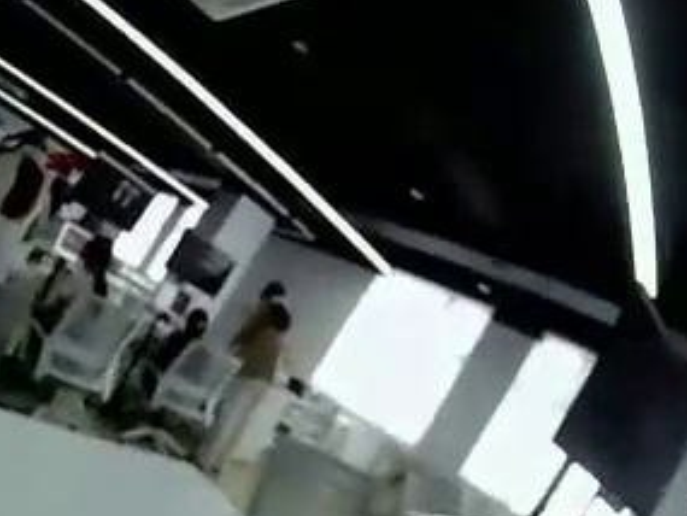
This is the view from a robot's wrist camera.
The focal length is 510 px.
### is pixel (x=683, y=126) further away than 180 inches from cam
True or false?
False

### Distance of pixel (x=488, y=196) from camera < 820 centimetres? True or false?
True

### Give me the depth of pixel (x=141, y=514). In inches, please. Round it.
The depth is 32 inches.

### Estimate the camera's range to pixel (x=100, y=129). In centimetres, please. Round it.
Roughly 604 centimetres.

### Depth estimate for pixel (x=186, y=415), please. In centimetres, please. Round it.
The camera is 309 centimetres from pixel (x=186, y=415).

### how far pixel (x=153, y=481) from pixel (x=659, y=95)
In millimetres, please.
approx 2332 millimetres

